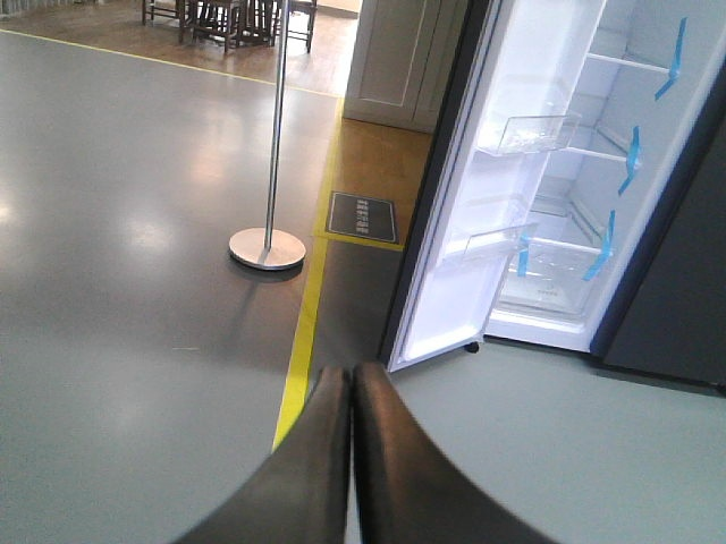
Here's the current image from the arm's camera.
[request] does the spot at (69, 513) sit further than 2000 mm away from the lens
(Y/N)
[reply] N
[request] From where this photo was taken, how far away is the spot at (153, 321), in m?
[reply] 1.595 m
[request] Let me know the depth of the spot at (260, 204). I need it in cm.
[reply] 240.8 cm
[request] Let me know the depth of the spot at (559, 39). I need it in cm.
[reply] 122.7 cm
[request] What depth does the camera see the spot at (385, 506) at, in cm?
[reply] 6.9 cm
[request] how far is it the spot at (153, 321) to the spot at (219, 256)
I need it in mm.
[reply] 424 mm
